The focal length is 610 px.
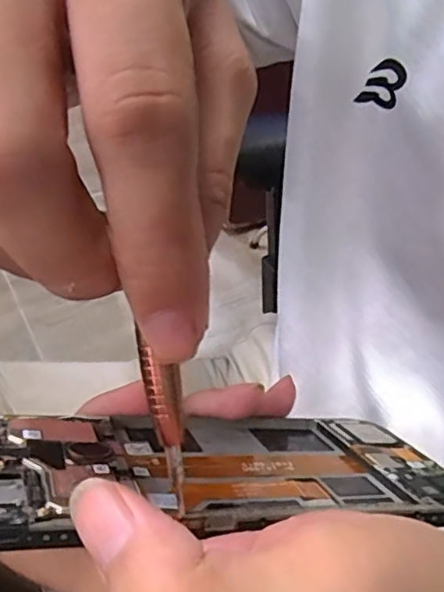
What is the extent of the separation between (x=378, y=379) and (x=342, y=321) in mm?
34

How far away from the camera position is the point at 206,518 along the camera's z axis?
153mm

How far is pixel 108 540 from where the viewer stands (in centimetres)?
12.1

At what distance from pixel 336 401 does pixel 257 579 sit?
0.667ft

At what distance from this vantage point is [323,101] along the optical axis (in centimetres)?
28.3

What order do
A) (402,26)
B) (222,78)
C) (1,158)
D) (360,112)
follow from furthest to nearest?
(360,112), (402,26), (222,78), (1,158)

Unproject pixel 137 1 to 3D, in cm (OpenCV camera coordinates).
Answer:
(-1.6, -5.5, 11.5)

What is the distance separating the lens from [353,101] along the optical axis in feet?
0.929

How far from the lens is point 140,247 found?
0.118 m

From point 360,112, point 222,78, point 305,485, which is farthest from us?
point 360,112

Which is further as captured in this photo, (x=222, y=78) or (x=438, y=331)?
(x=438, y=331)

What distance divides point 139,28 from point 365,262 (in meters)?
0.201

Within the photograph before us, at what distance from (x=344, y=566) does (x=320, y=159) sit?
0.210 meters

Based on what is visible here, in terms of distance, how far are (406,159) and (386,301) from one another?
68mm

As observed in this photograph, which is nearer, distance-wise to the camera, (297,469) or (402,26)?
(297,469)

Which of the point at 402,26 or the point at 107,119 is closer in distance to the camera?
the point at 107,119

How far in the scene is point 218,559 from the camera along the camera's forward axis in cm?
11.6

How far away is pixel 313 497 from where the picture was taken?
17.9 cm

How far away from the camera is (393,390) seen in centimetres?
28.9

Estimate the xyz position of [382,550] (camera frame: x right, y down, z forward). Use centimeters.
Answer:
(3.3, 5.3, 12.5)

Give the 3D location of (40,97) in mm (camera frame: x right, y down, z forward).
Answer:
(-32, -35, 107)

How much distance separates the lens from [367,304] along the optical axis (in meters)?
0.296

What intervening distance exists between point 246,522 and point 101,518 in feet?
0.152
